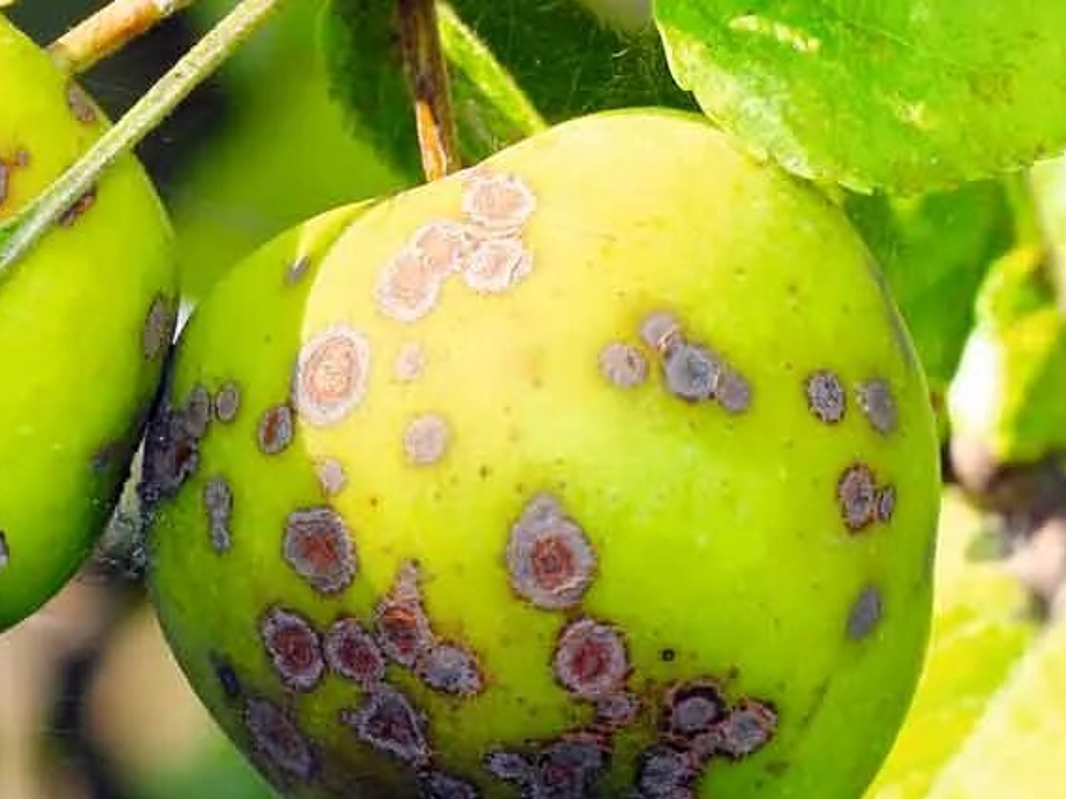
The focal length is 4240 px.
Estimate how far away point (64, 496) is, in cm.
29.5
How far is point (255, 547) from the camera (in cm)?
29.5
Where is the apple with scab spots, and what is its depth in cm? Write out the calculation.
Position in the image: (554, 519)
Endpoints: (168, 620), (933, 430)
Size in pixels = √((933 − 168)² + (620 − 430)²) = 788 px
True size ≈ 5.4 cm
Depth = focal length × true size / size in pixels = 4240 × 5.4 / 788 = 29.1 cm
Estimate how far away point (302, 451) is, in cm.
29.1
